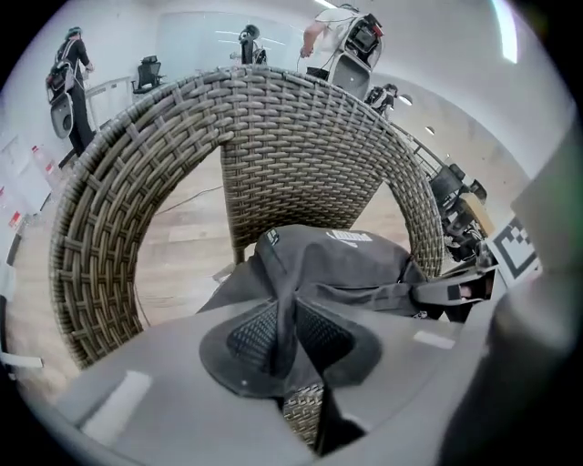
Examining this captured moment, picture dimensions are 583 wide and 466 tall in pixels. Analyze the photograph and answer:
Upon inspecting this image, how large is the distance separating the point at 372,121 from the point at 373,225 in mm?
1216

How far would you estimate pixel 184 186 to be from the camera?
2.555 feet

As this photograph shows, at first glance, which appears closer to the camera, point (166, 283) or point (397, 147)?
point (397, 147)

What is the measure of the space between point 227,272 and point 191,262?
0.599 feet

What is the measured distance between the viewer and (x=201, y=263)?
59.0 cm

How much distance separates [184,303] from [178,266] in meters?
0.18

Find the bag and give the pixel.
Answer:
[337,258]

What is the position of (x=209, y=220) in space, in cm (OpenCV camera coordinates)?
(-44.8, -5.6, 71.5)

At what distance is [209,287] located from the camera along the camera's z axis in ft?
1.80

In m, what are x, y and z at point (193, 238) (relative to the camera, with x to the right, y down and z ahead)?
(-0.492, 0.044, 0.633)

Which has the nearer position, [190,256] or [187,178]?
[190,256]

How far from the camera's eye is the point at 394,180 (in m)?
0.22

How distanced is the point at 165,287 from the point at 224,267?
11.73 inches

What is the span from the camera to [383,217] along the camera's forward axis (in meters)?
1.32

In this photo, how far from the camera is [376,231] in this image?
1.12m

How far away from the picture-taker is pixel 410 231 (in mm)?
240

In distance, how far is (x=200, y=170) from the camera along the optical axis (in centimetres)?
90.2

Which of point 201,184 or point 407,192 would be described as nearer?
point 407,192
